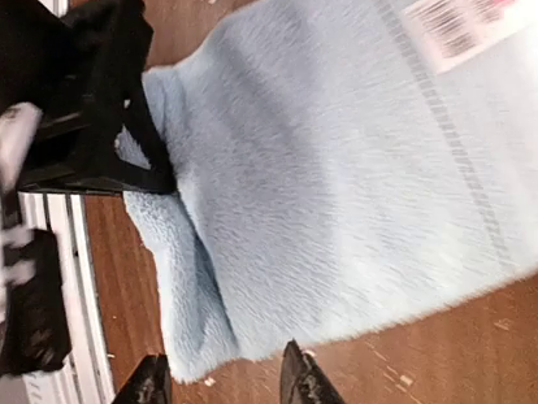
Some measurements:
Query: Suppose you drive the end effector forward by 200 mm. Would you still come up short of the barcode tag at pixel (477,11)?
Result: No
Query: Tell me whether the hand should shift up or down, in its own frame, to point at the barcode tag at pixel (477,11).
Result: Go up.
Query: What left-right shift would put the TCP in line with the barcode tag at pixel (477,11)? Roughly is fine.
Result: Probably 11 cm to the right.
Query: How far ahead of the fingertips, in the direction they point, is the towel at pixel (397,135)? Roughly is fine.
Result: About 11 cm, forward only.
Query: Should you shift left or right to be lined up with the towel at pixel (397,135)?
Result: Right, I think.
